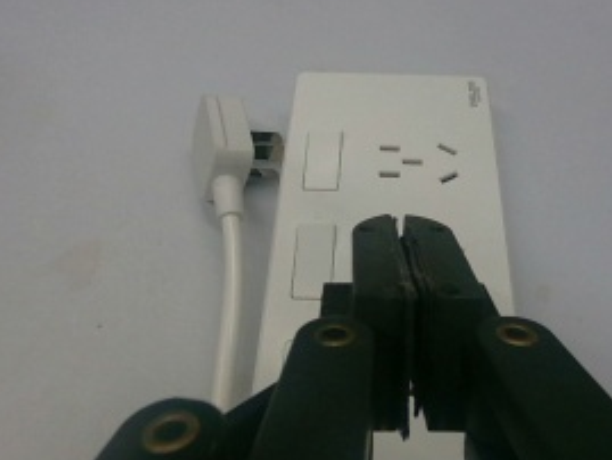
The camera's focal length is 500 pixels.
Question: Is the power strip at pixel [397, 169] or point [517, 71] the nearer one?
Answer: the power strip at pixel [397, 169]

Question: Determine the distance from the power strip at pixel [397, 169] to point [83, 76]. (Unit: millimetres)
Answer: 176 millimeters

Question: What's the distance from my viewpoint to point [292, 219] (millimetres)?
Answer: 186 millimeters

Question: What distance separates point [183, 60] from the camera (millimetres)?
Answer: 266 millimeters

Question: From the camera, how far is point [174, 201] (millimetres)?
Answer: 224 millimeters

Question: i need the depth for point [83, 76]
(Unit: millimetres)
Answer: 265 millimeters

